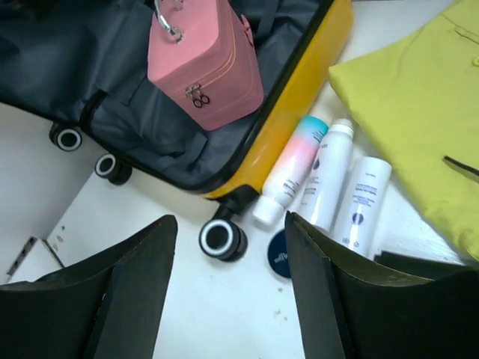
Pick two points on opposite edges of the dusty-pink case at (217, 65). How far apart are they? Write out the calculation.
Physical size ≈ 17.0 cm
Opposite edges: (148, 65), (257, 65)
Size in pixels = 257 - 148 = 109 px
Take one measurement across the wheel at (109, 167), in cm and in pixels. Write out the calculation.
Physical size ≈ 6.7 cm
Opposite edges: (98, 160), (127, 179)
Size in pixels = sqrt((127 - 98)^2 + (179 - 160)^2) = 35 px
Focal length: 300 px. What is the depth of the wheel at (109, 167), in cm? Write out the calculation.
Depth = focal length * physical size / size in pixels = 300 * 6.7 / 35 = 57.4 cm
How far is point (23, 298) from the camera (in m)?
0.046
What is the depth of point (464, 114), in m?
0.328
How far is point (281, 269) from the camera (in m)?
0.356
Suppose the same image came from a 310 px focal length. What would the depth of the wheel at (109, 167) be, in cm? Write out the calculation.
Depth = focal length * physical size / size in pixels = 310 * 6.7 / 35 = 59.3 cm
